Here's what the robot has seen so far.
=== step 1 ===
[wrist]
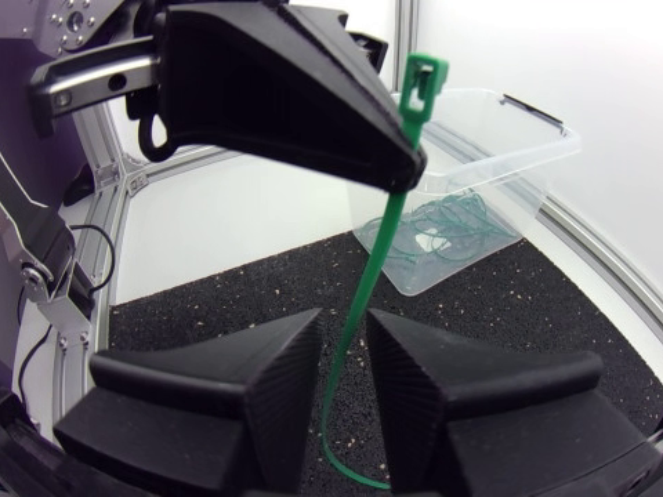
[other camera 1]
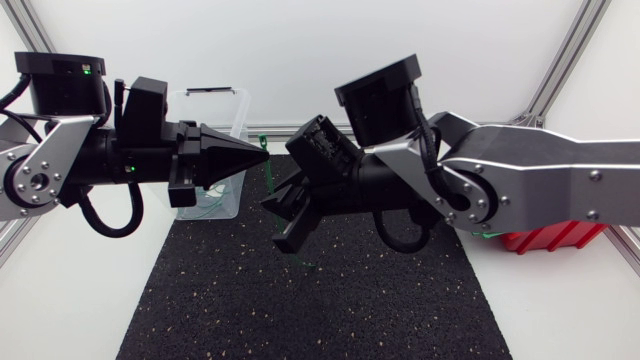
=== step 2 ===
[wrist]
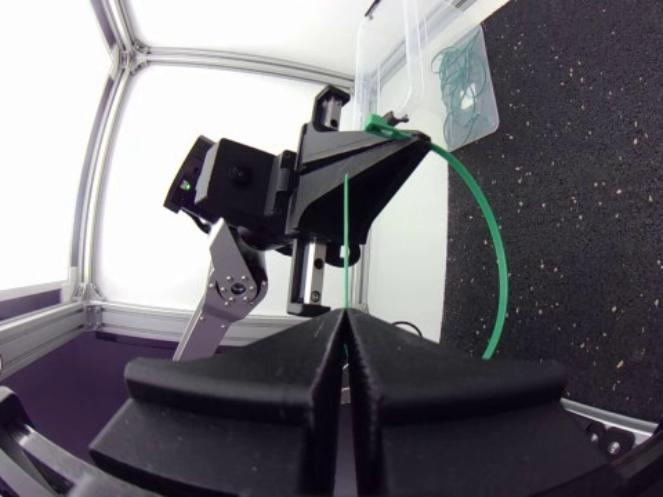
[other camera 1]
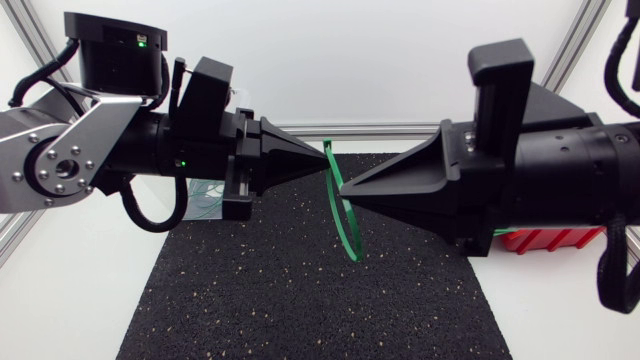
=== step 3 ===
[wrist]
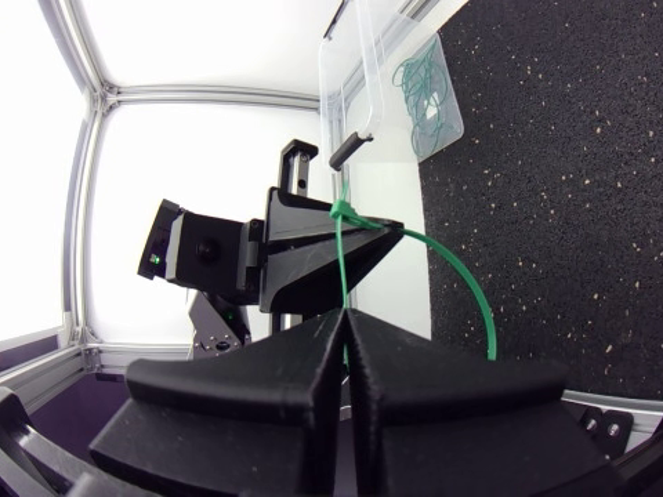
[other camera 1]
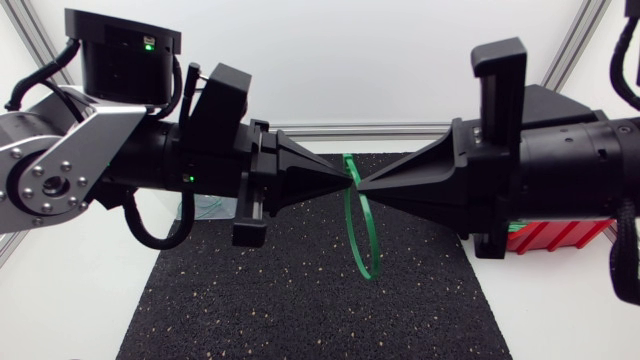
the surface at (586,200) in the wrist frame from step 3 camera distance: 25cm
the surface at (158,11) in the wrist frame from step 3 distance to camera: 46cm
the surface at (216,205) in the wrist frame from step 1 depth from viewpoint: 52cm
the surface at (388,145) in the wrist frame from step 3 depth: 44cm
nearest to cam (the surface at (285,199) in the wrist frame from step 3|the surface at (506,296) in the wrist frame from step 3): The surface at (285,199) in the wrist frame from step 3
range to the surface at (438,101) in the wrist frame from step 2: 53cm
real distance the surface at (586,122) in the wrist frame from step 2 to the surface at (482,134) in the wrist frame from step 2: 19cm
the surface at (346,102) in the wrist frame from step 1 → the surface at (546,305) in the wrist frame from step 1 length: 38cm
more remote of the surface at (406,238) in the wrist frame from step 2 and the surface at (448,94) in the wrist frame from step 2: The surface at (406,238) in the wrist frame from step 2
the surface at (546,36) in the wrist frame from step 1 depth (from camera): 33cm
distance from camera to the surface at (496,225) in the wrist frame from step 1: 35cm
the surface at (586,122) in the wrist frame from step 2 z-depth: 25cm
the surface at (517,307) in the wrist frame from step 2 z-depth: 36cm
